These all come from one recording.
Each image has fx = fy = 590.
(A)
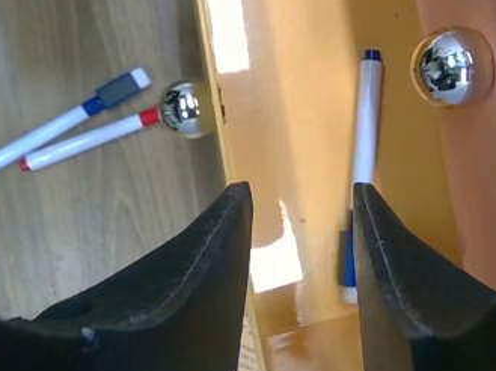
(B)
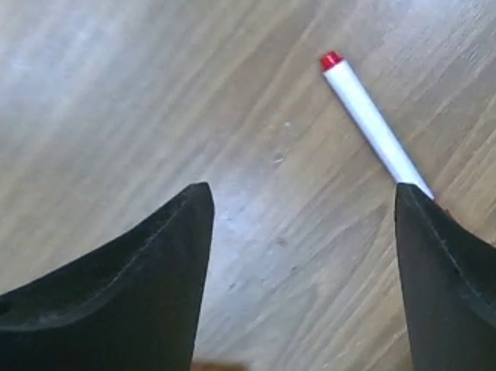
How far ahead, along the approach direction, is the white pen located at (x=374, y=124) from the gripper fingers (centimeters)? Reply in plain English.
Along where the gripper points, the separation between its tips and the white pen located at (x=374, y=124) is 6.8 centimeters.
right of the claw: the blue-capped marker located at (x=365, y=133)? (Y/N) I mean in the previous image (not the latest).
Y
